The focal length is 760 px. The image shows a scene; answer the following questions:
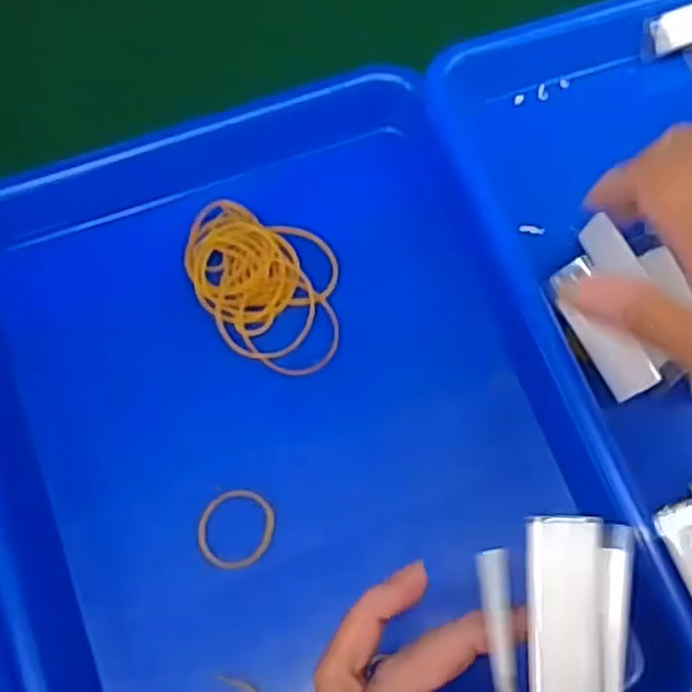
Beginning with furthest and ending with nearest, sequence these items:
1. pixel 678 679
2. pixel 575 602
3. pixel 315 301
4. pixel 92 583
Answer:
pixel 315 301
pixel 92 583
pixel 678 679
pixel 575 602

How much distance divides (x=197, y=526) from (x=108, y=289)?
11.9 cm

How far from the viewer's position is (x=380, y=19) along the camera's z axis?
1.544 metres

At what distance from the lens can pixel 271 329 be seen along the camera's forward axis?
1.204ft

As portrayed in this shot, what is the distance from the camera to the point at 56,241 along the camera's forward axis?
1.257 feet

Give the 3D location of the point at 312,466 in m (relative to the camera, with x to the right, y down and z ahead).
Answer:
(-0.014, 0.055, 0.343)

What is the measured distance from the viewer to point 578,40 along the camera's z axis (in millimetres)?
398

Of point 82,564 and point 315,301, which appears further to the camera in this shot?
point 315,301

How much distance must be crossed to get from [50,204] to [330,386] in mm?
155

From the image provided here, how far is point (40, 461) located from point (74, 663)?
87 mm

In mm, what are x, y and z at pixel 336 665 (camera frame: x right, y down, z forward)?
(-3, 99, 230)

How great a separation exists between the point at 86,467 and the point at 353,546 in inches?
4.75

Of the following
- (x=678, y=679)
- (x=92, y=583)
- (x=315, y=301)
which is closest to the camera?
(x=678, y=679)

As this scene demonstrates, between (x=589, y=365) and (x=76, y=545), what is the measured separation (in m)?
0.235

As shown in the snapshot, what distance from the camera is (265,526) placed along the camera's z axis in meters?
0.335

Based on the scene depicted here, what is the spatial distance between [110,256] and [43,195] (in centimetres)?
4.0

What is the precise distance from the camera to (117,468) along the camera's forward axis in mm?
349

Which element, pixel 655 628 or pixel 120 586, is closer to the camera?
pixel 655 628

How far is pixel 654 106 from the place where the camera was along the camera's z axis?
41.5cm

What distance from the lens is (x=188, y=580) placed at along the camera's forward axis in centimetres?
33.2

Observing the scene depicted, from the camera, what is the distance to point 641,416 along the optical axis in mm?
323

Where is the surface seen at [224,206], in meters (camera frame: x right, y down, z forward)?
(-0.055, -0.064, 0.385)
